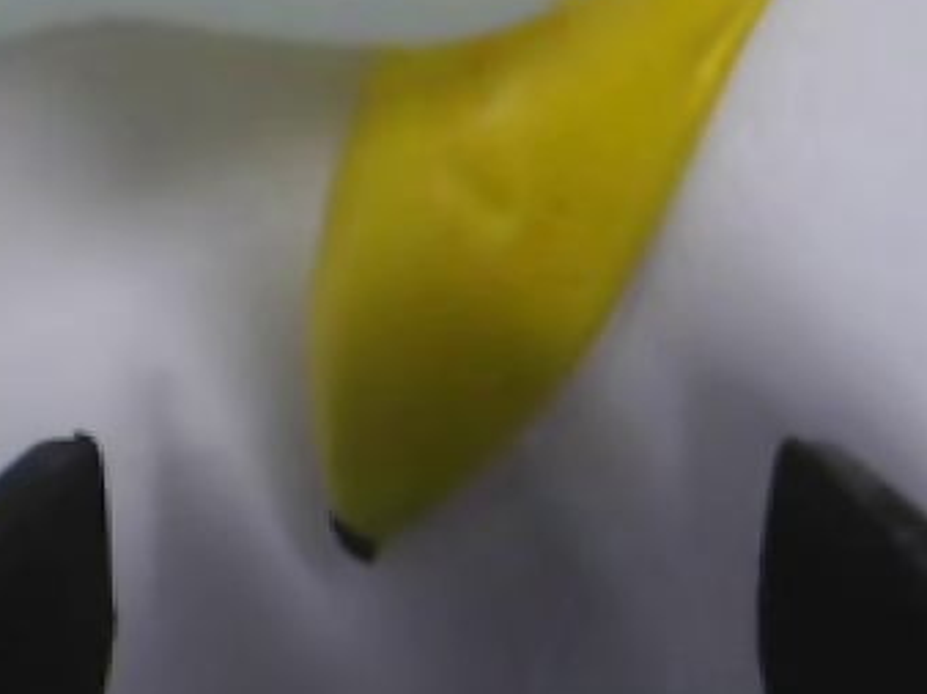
What do the fingertips have to move, sideways, up/down and forward/back, to reach the banana? Reply in plain English.
Answer:
8 mm right, 26 mm up and 22 mm forward, relative to the hand.
